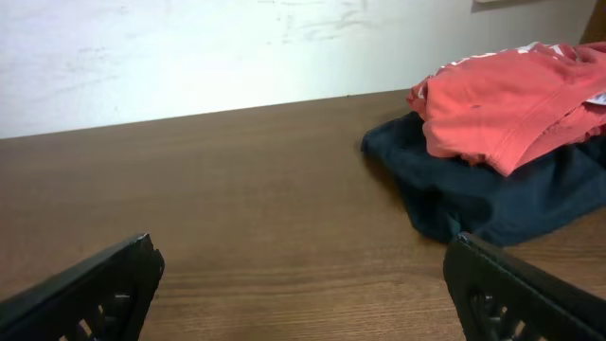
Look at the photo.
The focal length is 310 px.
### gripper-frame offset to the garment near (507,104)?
Go 19.3 centimeters right, 0.8 centimeters up and 21.4 centimeters forward.

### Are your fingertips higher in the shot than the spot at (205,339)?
Yes.

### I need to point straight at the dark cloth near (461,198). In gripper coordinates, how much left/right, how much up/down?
The alignment correction needed for the dark cloth near (461,198) in the gripper's frame is 13.9 centimeters right and 6.2 centimeters down.

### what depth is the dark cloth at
About 26.6 centimeters from the camera.

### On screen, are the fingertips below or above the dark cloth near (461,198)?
In the frame, the fingertips are below the dark cloth near (461,198).

